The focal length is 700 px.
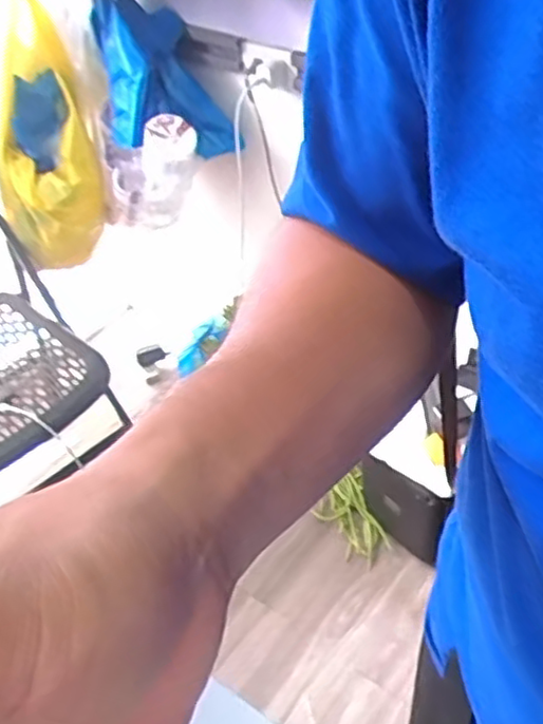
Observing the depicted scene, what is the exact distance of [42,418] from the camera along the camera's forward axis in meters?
1.171

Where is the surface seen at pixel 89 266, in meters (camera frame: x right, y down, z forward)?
(-0.376, -0.200, 1.531)

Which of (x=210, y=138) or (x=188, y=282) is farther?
(x=188, y=282)

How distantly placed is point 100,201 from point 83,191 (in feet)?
0.146

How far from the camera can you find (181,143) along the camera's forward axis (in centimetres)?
120.1

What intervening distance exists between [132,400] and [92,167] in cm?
67.6

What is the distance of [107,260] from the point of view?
156.0cm

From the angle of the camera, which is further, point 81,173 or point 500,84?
point 81,173

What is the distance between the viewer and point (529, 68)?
16.4cm

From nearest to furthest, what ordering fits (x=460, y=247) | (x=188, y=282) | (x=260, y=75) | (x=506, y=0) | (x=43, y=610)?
(x=43, y=610), (x=506, y=0), (x=460, y=247), (x=260, y=75), (x=188, y=282)

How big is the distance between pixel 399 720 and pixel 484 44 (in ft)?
4.004

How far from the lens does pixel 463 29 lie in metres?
0.183

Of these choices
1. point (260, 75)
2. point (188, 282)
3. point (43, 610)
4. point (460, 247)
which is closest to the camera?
point (43, 610)

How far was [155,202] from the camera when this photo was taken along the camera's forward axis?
1253mm

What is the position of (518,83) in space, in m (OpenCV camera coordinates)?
(0.062, -0.069, 0.171)

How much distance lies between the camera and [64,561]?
135mm

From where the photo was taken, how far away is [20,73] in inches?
46.31

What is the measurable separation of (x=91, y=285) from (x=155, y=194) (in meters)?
0.405

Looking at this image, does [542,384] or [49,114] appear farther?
[49,114]

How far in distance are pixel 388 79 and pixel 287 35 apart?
1.035 meters

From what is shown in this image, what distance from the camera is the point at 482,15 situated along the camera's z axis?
17.7 centimetres

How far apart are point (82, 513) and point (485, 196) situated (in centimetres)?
13.0

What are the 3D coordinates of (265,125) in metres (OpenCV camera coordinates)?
(-0.007, -0.414, 1.247)
